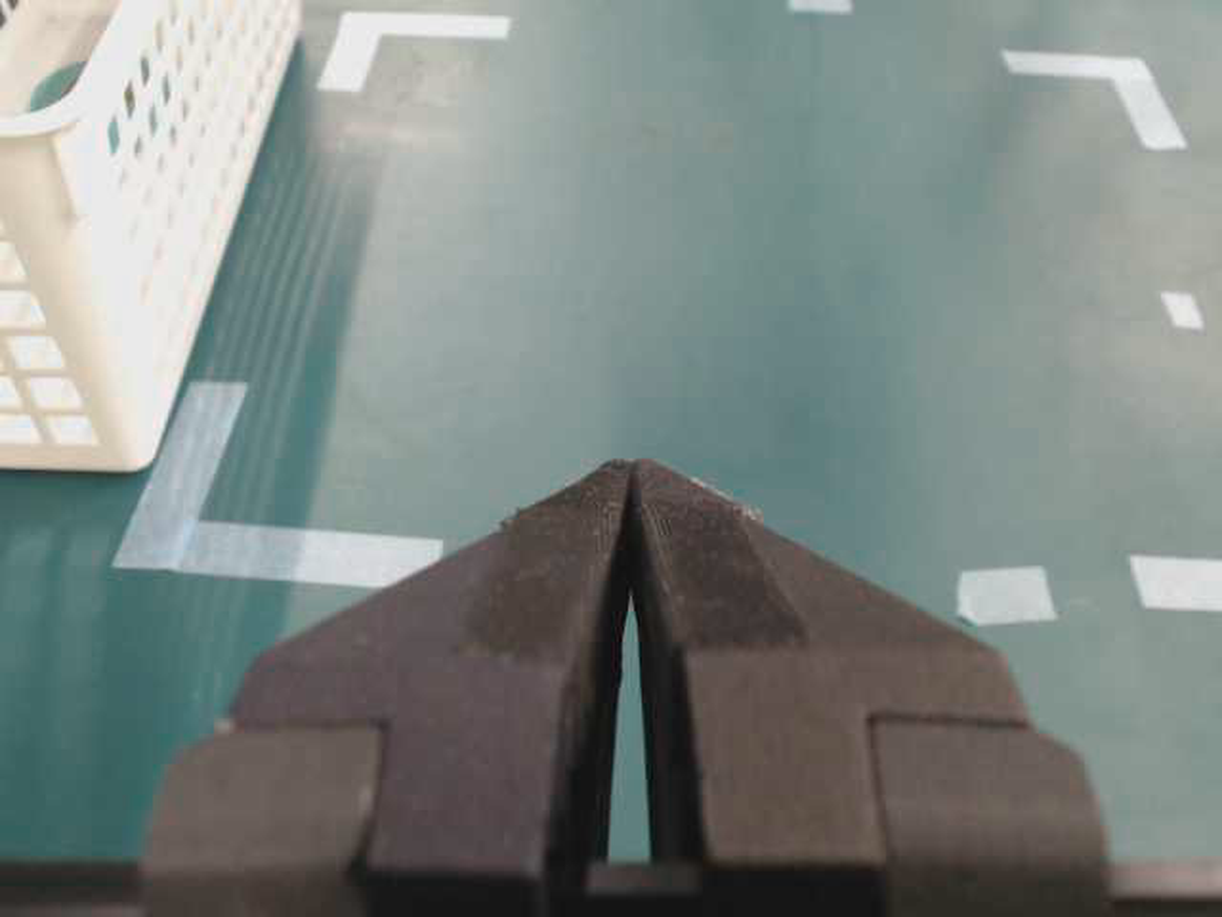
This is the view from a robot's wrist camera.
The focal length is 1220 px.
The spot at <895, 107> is 0.0 centimetres above the table.
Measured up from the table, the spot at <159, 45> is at 9.2 centimetres.
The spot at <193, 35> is 7.9 centimetres above the table.
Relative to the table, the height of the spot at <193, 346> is 0.0 centimetres.
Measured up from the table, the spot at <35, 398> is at 3.5 centimetres.
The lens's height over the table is 25.8 centimetres.
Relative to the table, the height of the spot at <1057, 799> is 20.6 centimetres.
